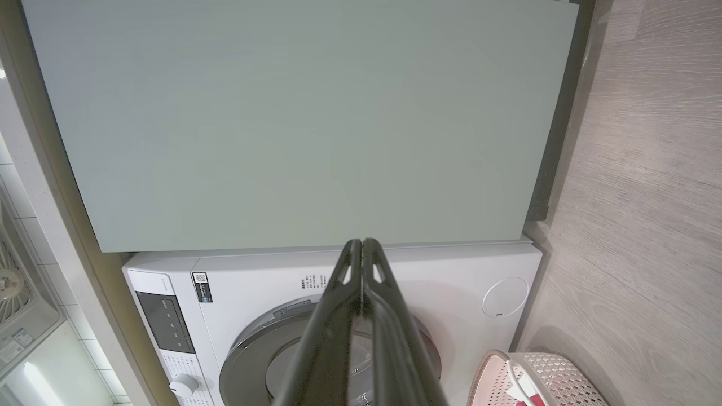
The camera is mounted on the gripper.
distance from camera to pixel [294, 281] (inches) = 20.8
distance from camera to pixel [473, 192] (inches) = 20.5
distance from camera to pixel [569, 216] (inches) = 22.1
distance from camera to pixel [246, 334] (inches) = 20.9
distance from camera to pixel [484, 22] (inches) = 16.2
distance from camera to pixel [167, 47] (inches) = 14.5
